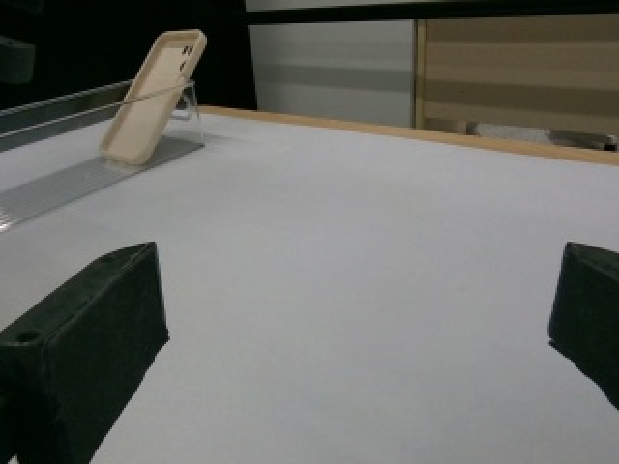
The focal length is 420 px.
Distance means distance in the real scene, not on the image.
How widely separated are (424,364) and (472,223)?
13.9 centimetres

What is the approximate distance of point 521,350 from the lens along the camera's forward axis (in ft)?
0.639

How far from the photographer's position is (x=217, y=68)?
150.1 centimetres

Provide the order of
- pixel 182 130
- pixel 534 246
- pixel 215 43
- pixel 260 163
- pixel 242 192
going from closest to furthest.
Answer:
pixel 534 246 → pixel 242 192 → pixel 260 163 → pixel 182 130 → pixel 215 43

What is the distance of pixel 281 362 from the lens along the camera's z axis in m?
0.204

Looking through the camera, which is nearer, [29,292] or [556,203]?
[29,292]

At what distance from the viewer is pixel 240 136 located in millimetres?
522

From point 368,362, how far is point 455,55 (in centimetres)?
142.6

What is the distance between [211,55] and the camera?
1465 millimetres

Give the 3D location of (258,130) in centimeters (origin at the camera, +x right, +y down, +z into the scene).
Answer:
(-6.5, -12.9, 53.6)

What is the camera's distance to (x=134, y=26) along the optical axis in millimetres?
1215

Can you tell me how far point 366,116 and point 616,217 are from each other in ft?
4.681

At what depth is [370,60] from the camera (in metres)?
1.526

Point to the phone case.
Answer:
(149, 91)

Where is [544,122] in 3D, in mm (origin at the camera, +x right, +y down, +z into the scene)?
(757, -352, 1331)

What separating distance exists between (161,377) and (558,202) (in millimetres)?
296

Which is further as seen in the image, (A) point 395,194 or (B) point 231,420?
(A) point 395,194

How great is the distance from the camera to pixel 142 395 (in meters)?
0.194
